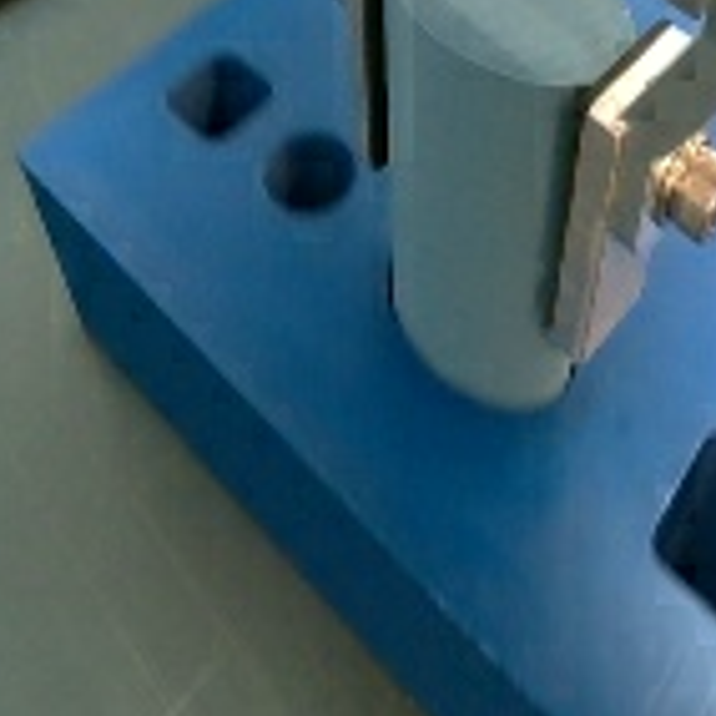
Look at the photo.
Q1. So how far away from us is the point at [683, 405] in this picture? (Unit: inches)
A1. roughly 6.3 inches

Q2. Report the depth value at the point at [289, 632]. (Unit: inches)
A2. roughly 7.6 inches

Q3. Length of the straight line joining the point at [683, 597] and the point at [683, 405]? (Unit: inches)
A3. roughly 1.3 inches

Q4. From the camera, how far is the point at [244, 678]? (Unit: inches)
A4. roughly 7.4 inches

Q5. Can you see whether the point at [683, 597] or the point at [330, 642] is farther from the camera?
A5. the point at [330, 642]

